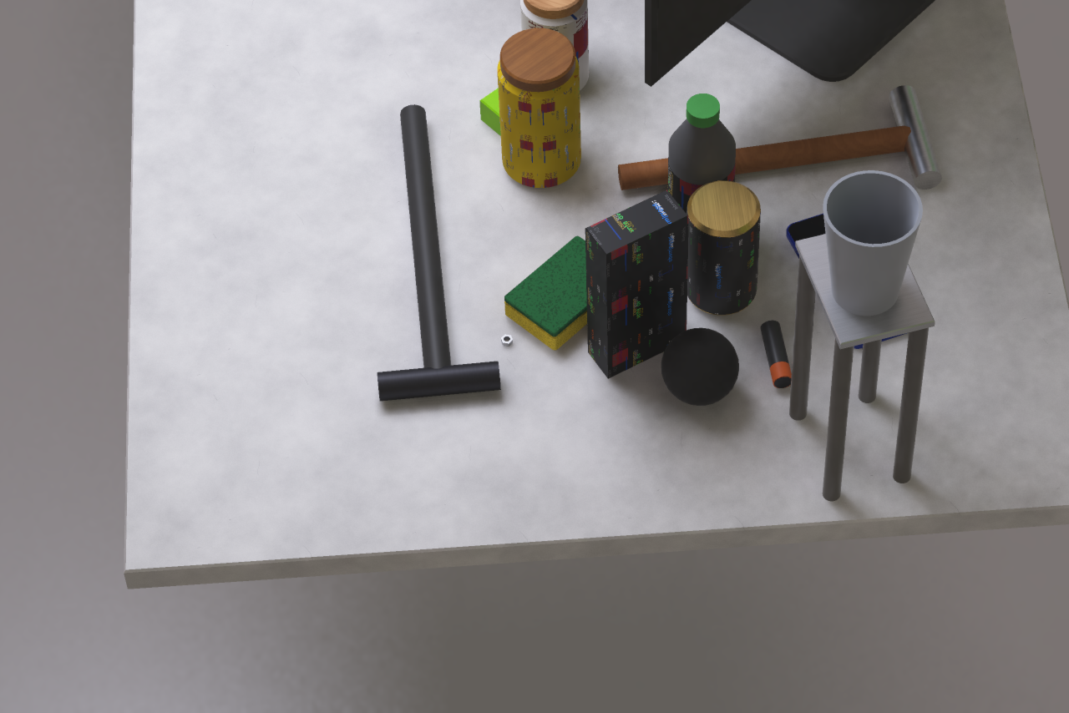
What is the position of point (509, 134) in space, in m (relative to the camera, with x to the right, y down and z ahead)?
(-0.023, -0.208, 2.915)

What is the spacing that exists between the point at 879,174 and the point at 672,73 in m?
0.56

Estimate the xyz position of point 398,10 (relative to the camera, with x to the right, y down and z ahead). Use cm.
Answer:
(-13.6, -34.6, 310.9)

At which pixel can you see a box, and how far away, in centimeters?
(636, 282), 273.8 centimeters

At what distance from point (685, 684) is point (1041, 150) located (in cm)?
95.6

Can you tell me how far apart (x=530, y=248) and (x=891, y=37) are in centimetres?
43.7

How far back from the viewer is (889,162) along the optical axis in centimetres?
297.2

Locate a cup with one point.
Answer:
(869, 239)

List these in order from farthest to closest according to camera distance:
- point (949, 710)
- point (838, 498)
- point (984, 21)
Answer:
point (949, 710)
point (984, 21)
point (838, 498)

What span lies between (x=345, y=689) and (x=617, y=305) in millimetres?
1064

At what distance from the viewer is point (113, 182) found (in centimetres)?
415.2

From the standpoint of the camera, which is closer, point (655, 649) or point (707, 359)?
point (707, 359)

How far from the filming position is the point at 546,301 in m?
2.85

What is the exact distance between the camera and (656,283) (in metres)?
2.76

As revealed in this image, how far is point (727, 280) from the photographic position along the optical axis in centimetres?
282.1

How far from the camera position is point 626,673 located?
3673 mm

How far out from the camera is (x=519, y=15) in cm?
310.1

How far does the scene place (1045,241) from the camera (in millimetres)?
2909
